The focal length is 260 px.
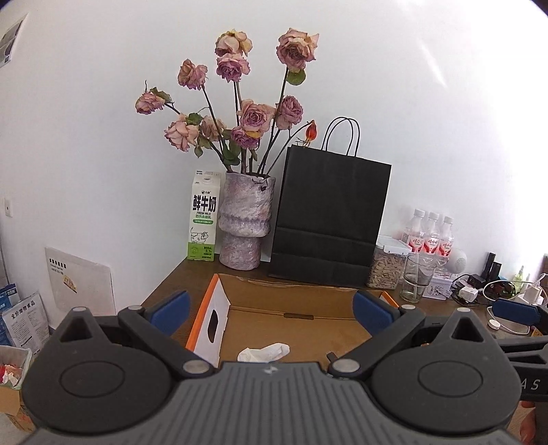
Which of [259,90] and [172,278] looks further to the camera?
[259,90]

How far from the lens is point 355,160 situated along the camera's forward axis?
57.8 centimetres

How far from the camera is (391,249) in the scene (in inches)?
24.05

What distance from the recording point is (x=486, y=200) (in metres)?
0.663

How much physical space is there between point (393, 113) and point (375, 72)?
13.5cm

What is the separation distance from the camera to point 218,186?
624mm

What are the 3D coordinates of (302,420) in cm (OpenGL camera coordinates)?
(0.6, -3.9, -4.1)

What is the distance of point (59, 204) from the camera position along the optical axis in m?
0.755

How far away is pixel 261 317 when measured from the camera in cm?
45.4

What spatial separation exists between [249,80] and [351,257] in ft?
1.821

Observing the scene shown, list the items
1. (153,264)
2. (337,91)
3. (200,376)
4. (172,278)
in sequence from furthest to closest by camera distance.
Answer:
(153,264) > (337,91) > (172,278) > (200,376)

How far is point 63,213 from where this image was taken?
764 mm

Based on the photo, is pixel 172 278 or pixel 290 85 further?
pixel 290 85

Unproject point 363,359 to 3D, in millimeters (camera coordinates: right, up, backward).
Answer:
(26, -36, -62)

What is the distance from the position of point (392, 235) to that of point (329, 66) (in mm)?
530

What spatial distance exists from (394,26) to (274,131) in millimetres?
575

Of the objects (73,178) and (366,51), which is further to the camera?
(73,178)

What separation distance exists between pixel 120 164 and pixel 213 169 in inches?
13.09

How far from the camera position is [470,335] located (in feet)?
0.220

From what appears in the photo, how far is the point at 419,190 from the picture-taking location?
2.217 ft

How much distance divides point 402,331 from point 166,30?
3.073ft

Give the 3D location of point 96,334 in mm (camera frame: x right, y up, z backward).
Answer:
(-59, -35, -65)

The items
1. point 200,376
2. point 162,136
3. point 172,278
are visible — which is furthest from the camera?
point 162,136
